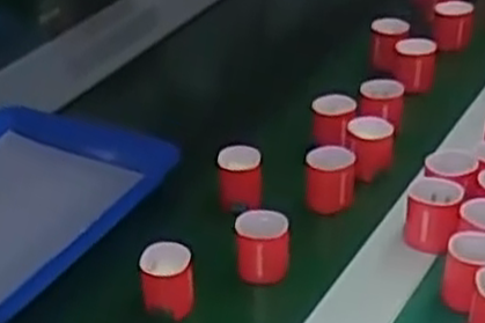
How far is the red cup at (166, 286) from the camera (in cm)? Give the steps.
Edge pixels: (173, 241), (174, 320)
Real size ≈ 4.6 cm
Apparent size = sqrt((174 - 173)^2 + (320 - 241)^2) = 79 px
Focal length ≈ 870 px
Distance from the camera = focal length * real size / apparent size = 870 * 4.6 / 79 = 50.7 cm
